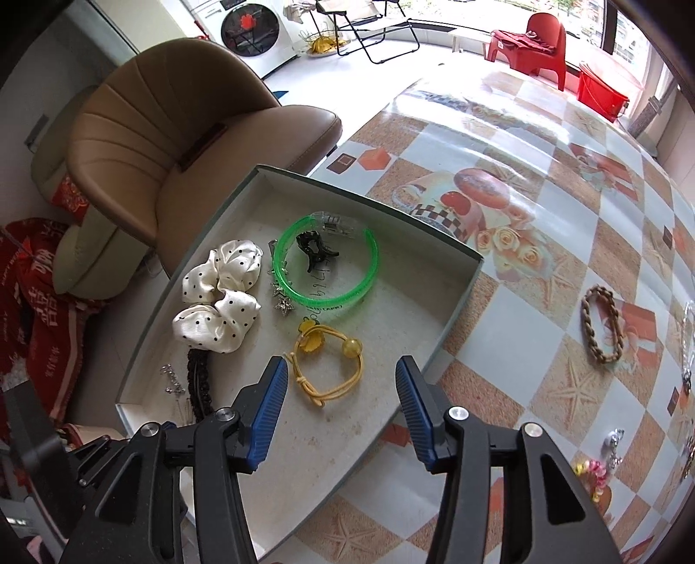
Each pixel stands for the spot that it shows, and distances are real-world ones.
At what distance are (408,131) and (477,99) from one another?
0.115 meters

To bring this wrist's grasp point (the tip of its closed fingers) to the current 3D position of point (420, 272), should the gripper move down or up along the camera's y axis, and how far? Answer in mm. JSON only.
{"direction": "up", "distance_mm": 54}

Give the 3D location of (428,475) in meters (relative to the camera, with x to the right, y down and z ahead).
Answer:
(0.060, 0.121, 0.144)

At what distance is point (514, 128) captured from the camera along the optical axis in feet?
0.658

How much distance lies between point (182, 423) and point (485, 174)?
0.363 m

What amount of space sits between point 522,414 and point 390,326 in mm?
116

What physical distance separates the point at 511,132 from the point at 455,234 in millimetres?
157

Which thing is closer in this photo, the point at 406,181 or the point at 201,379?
the point at 201,379

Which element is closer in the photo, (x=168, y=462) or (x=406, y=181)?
(x=168, y=462)

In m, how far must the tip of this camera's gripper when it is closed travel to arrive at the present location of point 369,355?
0.052

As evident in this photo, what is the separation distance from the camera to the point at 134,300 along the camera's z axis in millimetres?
1120

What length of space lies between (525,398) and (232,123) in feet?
2.597

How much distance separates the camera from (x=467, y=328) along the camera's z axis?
0.168m

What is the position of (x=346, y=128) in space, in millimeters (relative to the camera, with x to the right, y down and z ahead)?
(30, -786, 1072)

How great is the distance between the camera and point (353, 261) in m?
0.200

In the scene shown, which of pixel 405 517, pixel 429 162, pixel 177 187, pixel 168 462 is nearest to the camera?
pixel 168 462

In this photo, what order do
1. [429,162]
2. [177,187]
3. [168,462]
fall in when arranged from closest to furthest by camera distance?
[168,462]
[429,162]
[177,187]

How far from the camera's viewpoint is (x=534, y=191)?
0.589 ft

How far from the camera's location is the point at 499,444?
6.5 cm

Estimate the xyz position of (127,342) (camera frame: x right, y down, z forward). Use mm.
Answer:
(-1121, 241, 1060)

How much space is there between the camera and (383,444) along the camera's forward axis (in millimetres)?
160

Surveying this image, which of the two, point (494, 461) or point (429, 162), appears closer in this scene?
point (494, 461)

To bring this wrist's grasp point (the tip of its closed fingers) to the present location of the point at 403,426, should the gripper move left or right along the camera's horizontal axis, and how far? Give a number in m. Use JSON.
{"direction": "right", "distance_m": 0.041}

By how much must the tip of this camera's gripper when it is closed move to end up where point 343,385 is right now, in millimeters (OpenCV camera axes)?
(1, 22, 38)

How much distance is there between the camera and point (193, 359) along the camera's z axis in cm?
20.2

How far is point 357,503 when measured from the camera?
149 mm

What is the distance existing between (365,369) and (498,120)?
0.957 feet
